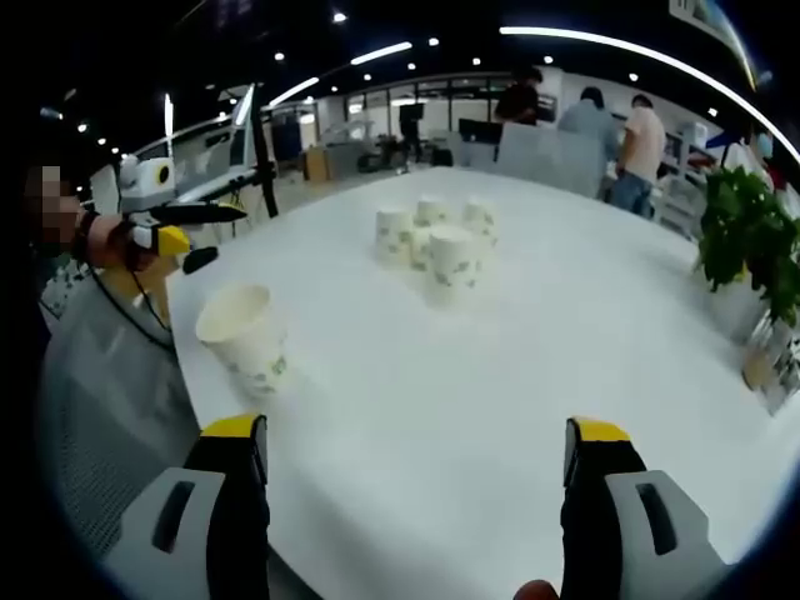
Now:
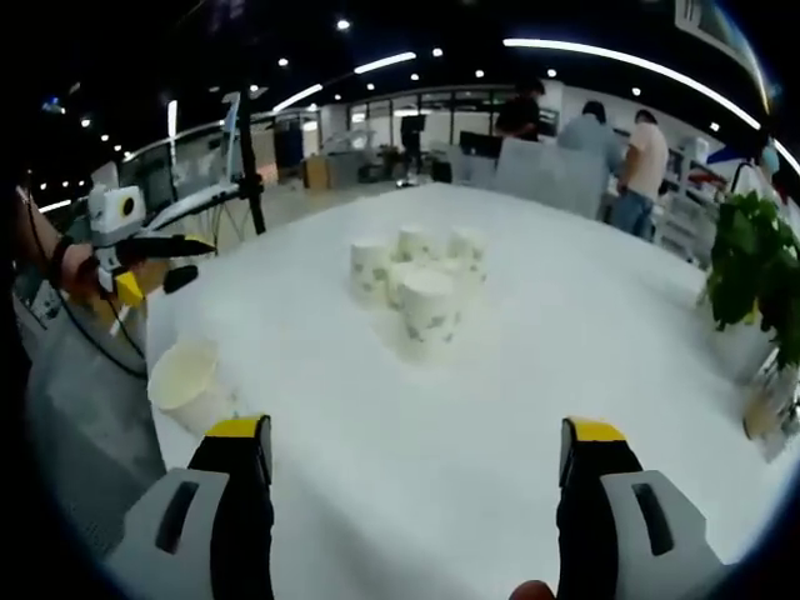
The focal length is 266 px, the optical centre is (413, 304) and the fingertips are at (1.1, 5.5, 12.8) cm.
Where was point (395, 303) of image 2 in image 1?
[419, 263]
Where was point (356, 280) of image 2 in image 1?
[382, 243]
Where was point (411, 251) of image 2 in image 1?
[430, 219]
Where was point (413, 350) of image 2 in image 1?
[440, 296]
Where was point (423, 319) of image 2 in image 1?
[450, 264]
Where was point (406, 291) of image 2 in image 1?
[434, 242]
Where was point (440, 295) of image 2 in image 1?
[464, 242]
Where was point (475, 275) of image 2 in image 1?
[487, 238]
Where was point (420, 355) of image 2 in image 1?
[446, 300]
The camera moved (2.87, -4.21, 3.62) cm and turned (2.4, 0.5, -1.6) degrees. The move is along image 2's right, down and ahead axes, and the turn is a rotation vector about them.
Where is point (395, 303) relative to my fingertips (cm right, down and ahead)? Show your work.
Same point in image 1: (419, 263)
Lens distortion: small
Without the rotation = (419, 263) rotated by (-2.4, -0.5, 1.6) degrees = (418, 274)
Shift in y = 274 - 303 = -29 px
Pixels from centre = 274 - 304 = -30 px
Depth = (focal length × move down - pixels from centre × move ahead) / shift = (266 × (-4.21) - (-30) × 3.62) / (-29) = (-1119.86 - (-108.6)) / (-29) = -1011.26 / (-29) = 34.9 cm
Right of the camera = (x - centre x) × depth / focal length = (395 - 413) × 34.9 / 266 = -2.4 cm
Down from the camera = (y - centre y) × depth / focal length = (303 - 304) × 34.9 / 266 = -0.1 cm
From the fingertips = (right, down, depth) - fingertips = (-2.4, -0.1, 34.9) - (1.1, 5.5, 12.8) = (-3.5, -5.6, 22.1) cm
Between the fingers? no
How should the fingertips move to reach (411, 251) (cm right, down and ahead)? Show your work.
Same point in image 1: (430, 219)
Lens distortion: too large to triangulate
Depth by eye ≈ 35.4 cm
Right of the camera = (x - centre x) × depth / focal length = (411 - 413) × 35.4 / 266 = -0.3 cm
Down from the camera = (y - centre y) × depth / focal length = (251 - 304) × 35.4 / 266 = -7.1 cm
From the fingertips = (right, down, depth) - fingertips = (-0.3, -7.1, 35.4) - (1.1, 5.5, 12.8) = (-1.4, -12.6, 22.6) cm
Between the fingers? no
